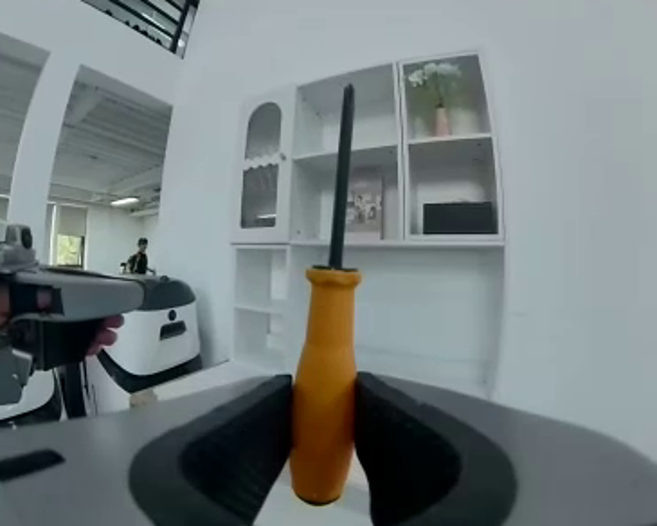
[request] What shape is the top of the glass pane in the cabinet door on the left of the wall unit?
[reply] Rounded arch
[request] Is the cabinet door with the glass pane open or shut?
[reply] The cabinet door looks shut.
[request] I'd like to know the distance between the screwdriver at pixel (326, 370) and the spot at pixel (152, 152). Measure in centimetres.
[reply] 382.3
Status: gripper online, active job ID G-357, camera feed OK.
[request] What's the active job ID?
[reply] G-357
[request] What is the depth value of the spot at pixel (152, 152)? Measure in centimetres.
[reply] 287.8
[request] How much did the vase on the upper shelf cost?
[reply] Can't tell from a photo
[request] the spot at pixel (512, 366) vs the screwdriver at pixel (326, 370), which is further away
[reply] spot at pixel (512, 366)
